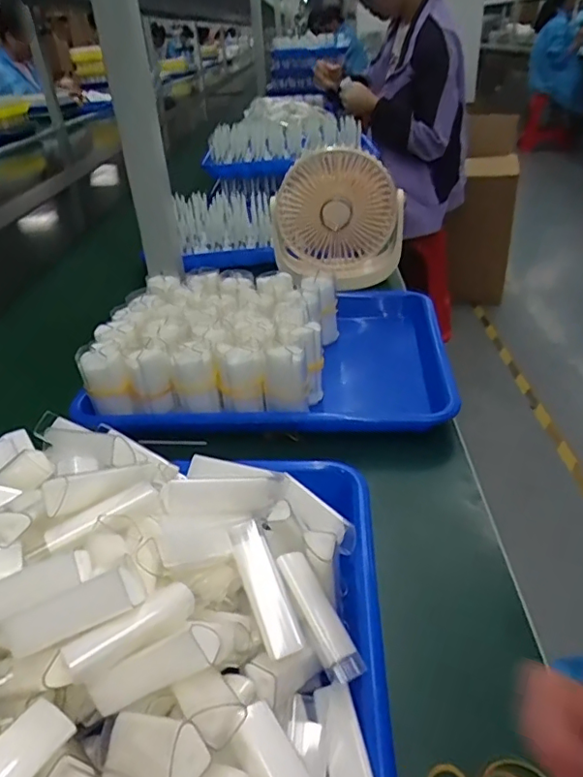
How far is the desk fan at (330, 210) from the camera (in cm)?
69.9
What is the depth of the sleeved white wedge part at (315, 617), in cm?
27.4
